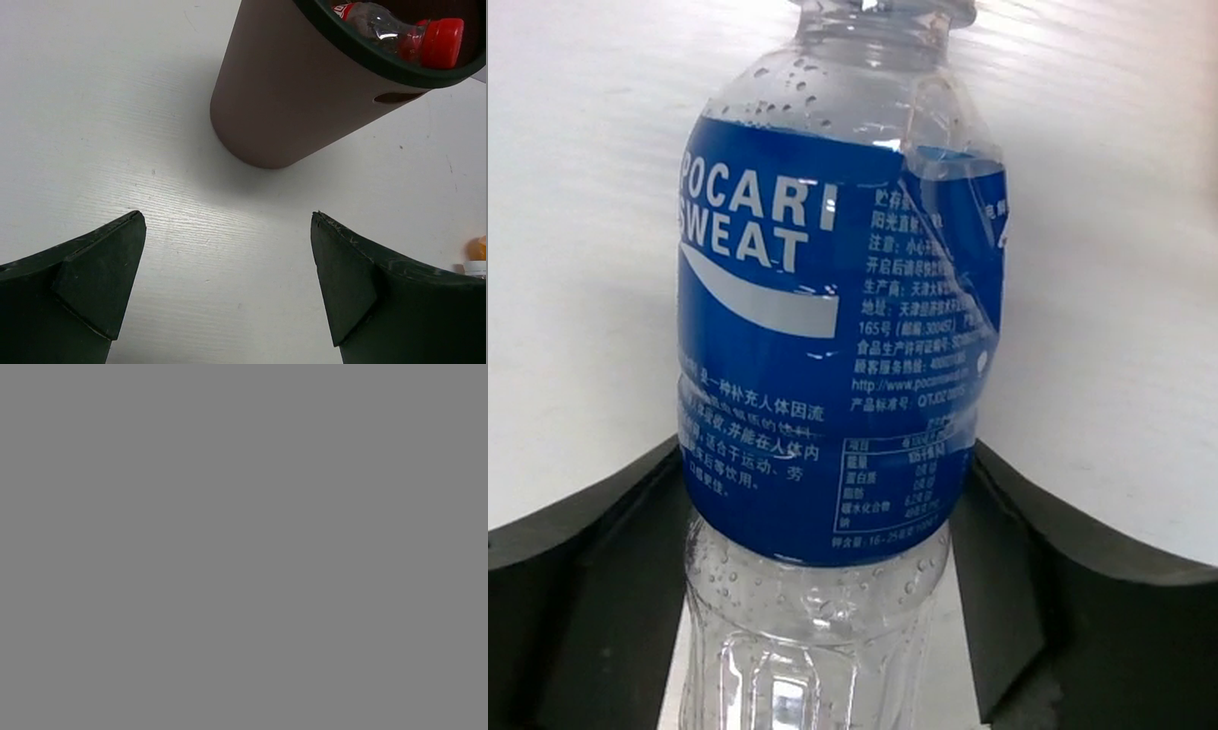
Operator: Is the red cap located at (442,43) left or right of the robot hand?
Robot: Right, judging by the image.
